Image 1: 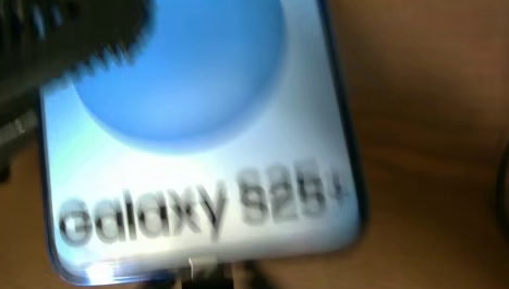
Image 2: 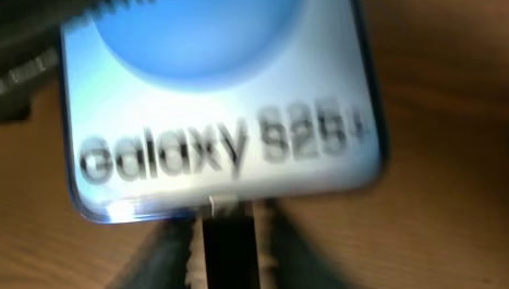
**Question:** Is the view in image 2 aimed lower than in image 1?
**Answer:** yes

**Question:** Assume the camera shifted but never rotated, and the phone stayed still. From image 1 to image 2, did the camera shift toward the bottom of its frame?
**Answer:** yes

